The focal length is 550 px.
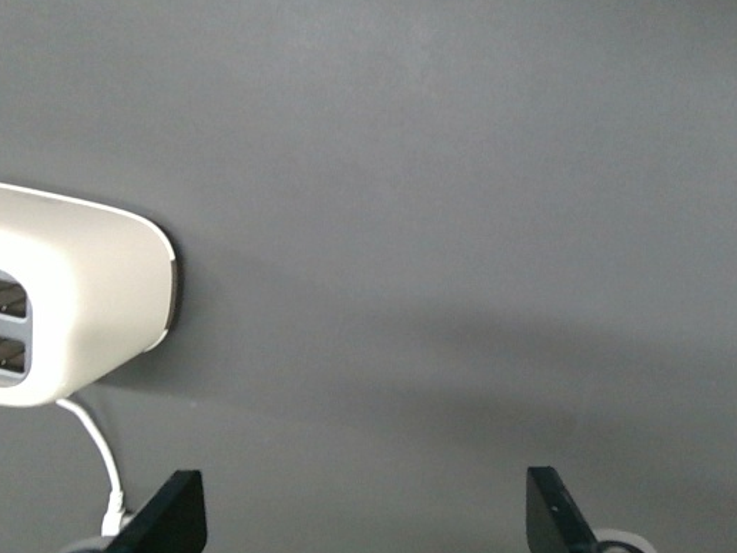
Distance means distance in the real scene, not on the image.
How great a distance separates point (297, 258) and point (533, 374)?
0.246 metres

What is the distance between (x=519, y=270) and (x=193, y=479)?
1.278ft

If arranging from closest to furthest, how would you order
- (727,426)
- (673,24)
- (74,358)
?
(74,358)
(673,24)
(727,426)

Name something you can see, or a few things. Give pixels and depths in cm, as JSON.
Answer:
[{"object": "white toaster", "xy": [49, 297], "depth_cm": 38.4}]

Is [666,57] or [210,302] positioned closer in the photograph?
[666,57]

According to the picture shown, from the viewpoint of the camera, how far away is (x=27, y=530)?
2.047 ft

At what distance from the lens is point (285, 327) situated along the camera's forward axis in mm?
534

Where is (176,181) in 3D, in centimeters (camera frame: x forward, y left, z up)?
(52.1, 17.6, 8.7)

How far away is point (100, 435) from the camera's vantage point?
57.9 centimetres

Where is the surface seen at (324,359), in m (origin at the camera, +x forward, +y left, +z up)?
(0.535, 0.042, -0.081)

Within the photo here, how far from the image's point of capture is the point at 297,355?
0.538 m

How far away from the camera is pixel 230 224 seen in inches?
20.54

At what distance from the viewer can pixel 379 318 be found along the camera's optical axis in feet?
1.701

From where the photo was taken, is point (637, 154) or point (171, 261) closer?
point (637, 154)

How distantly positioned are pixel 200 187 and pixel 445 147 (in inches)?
8.90

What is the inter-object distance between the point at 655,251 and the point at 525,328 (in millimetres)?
132

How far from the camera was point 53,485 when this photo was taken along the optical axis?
0.607 m

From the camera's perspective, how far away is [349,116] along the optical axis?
487 mm
